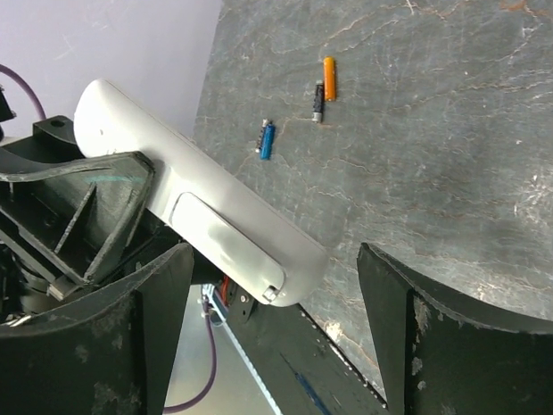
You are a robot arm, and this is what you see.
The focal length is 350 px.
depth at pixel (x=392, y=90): 291 millimeters.
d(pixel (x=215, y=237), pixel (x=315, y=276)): 48 millimeters.
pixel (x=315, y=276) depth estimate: 158 millimeters.
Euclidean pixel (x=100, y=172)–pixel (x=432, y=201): 220 millimeters.
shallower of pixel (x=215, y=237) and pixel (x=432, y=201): Pixel (x=215, y=237).
